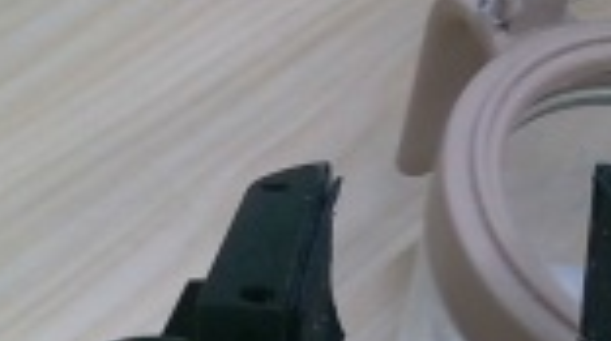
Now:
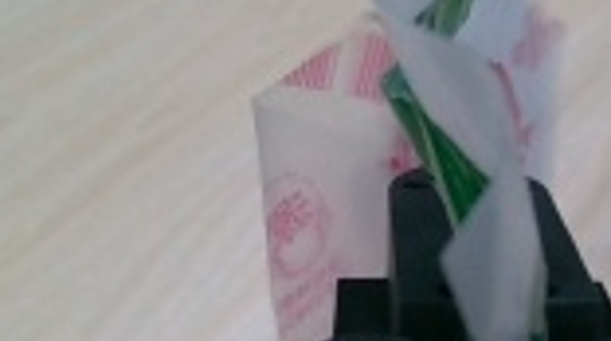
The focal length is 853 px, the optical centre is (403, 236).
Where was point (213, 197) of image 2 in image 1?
out of view
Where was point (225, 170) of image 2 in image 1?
out of view
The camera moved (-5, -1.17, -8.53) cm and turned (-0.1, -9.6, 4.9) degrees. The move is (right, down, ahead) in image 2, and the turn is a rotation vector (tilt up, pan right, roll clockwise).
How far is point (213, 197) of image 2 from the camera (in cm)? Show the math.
Same point in image 1: out of view, so can't triangulate
Depth by eye ≈ 35.0 cm
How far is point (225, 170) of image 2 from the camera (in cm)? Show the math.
Same point in image 1: out of view, so can't triangulate
Depth by eye ≈ 36.0 cm
